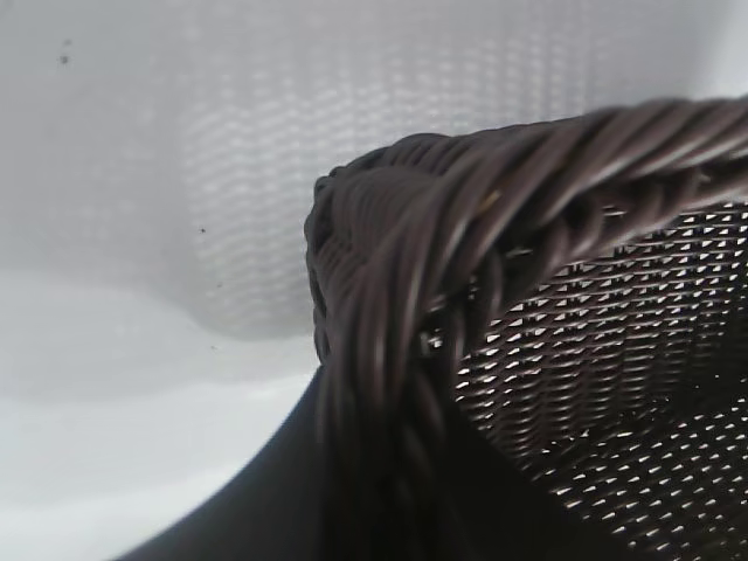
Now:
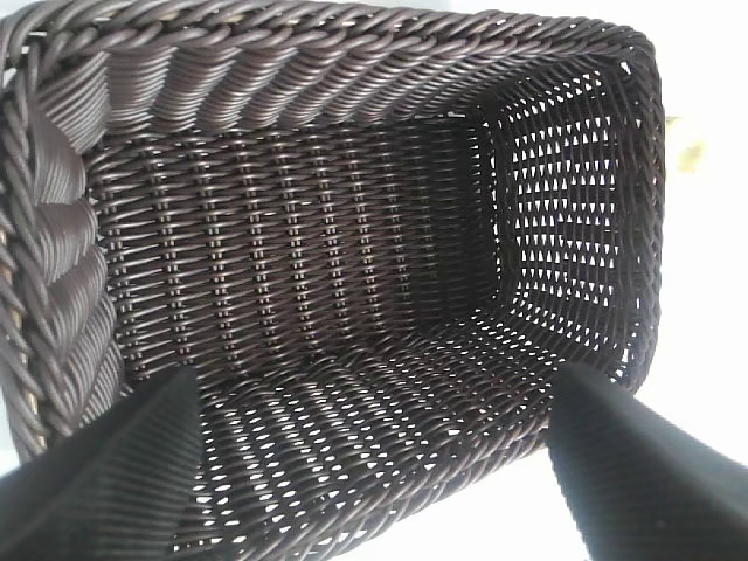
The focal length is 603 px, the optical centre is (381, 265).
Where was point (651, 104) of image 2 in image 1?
out of view
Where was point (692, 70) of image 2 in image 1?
out of view
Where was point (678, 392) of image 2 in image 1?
out of view
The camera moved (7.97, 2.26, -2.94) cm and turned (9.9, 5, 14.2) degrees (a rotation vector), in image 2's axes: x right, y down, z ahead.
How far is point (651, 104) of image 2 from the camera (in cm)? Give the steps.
Same point in image 1: out of view, so can't triangulate
Estimated depth ≈ 29.0 cm
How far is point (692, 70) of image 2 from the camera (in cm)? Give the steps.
Same point in image 1: out of view, so can't triangulate
Estimated depth ≈ 51.0 cm
